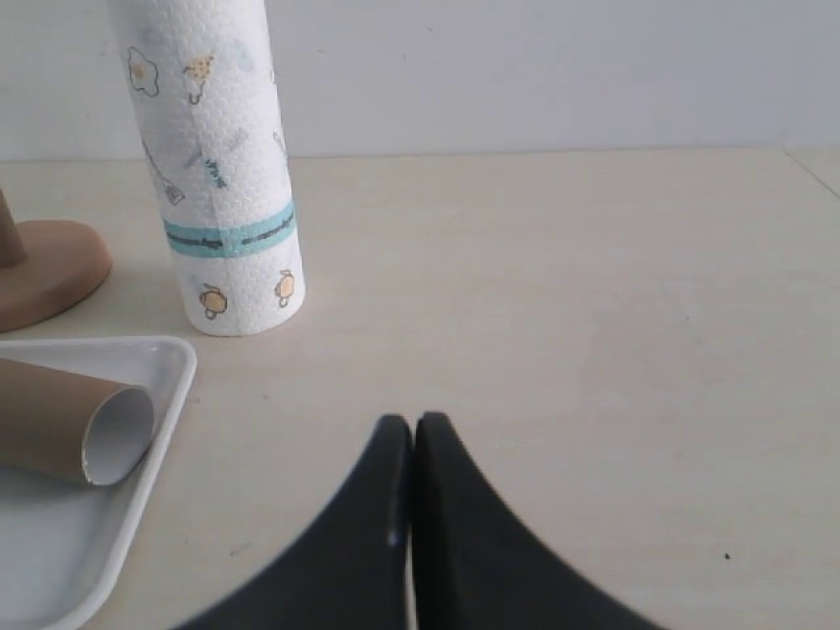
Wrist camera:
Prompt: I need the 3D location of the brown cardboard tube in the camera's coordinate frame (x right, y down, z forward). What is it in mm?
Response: (-162, 65, 305)

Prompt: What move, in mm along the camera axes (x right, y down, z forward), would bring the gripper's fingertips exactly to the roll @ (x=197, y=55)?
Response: (-112, -151, 213)

